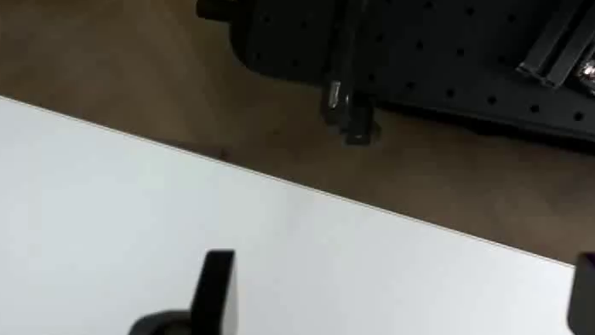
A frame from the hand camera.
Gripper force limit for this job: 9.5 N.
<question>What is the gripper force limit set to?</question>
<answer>9.5 N</answer>
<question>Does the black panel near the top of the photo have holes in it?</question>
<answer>Yes, it does.</answer>
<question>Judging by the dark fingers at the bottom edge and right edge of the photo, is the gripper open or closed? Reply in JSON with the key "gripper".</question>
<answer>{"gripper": "open"}</answer>
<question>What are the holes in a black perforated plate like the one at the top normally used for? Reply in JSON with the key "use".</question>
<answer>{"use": "attaching or mounting parts"}</answer>
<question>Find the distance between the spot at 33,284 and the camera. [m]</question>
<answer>0.599 m</answer>
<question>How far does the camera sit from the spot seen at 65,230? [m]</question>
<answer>0.591 m</answer>
